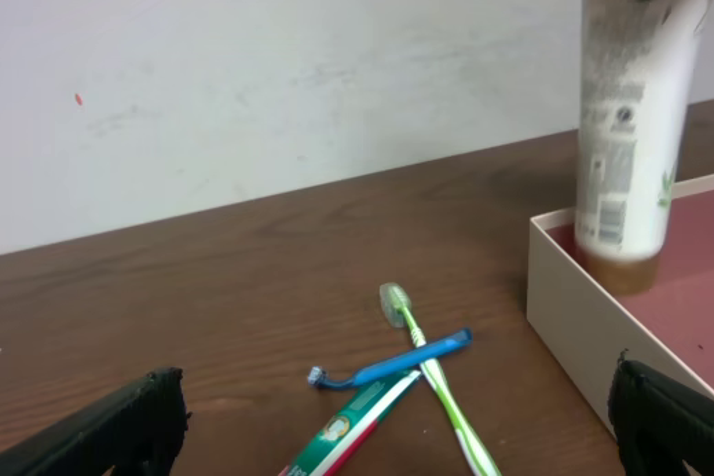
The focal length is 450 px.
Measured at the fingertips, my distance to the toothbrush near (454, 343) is 9 in.
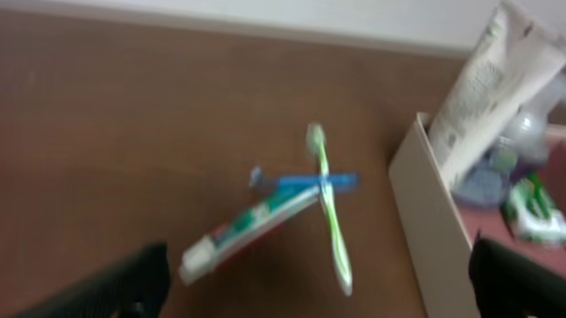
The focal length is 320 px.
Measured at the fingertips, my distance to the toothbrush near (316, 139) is 11 in.
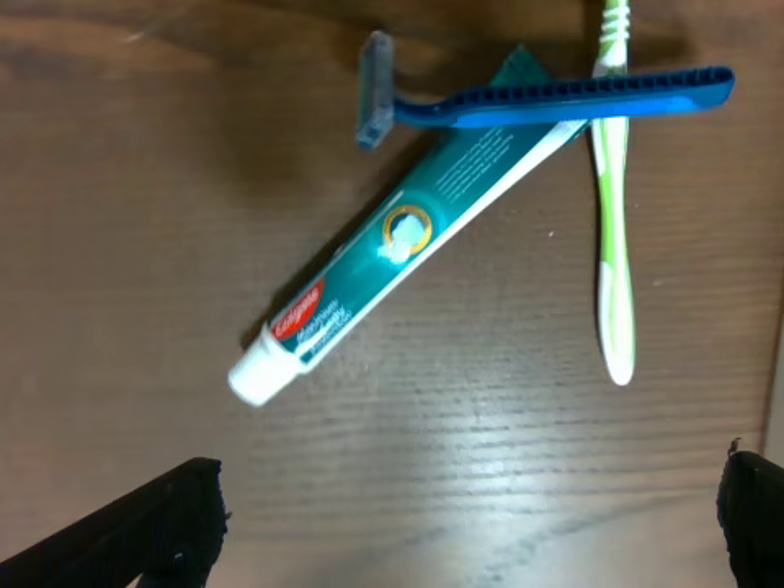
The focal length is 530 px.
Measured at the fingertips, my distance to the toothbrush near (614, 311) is 5 in.
